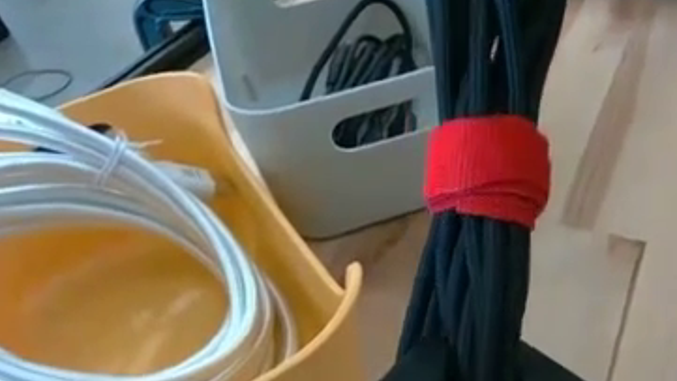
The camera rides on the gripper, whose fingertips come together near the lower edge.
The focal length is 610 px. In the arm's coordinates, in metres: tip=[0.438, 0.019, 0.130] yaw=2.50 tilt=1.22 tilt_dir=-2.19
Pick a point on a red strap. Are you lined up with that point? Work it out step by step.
Red strap: pixel (490, 167)
Spot straight below the gripper: (474, 365)
Gap right in the picture ≈ 0.002 m
Gap up in the picture ≈ 0.007 m
Picture right, in the arm's axes = (cos(yaw), sin(yaw)) = (cos(2.50), sin(2.50)) = (-0.801, 0.598)
Picture up, in the arm's axes = (-sin(yaw), cos(yaw)) = (-0.598, -0.801)
Move = gap right × picture right + gap up × picture up = 0.002 × (-0.801, 0.598) + 0.007 × (-0.598, -0.801) = (-0.006, -0.004) m
Goal = tip + move = (0.438, 0.019) + (-0.006, -0.004) = (0.432, 0.015) m
Distance to move = √((-0.006)² + (-0.004)²) = 0.007 m
Lined up (within 0.02 m)? 0.007 < 0.02, so yes
